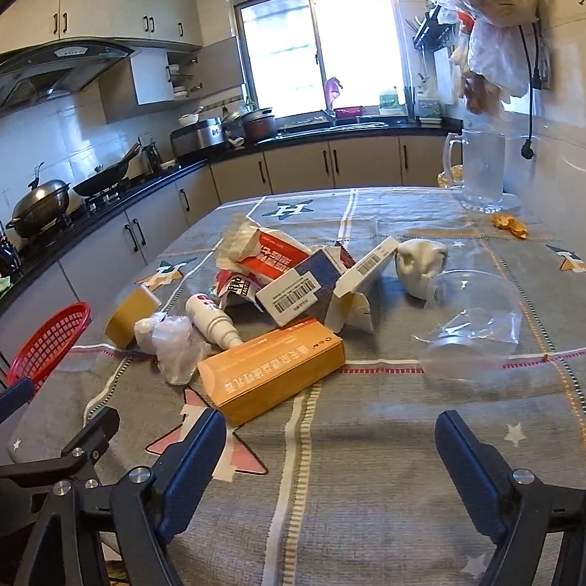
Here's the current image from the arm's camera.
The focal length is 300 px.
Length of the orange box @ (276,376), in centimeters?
10.6 cm.

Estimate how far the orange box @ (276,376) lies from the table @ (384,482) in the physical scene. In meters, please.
0.101 m.

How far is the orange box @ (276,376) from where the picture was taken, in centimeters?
20.7 cm.

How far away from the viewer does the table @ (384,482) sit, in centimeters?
16.2 cm.

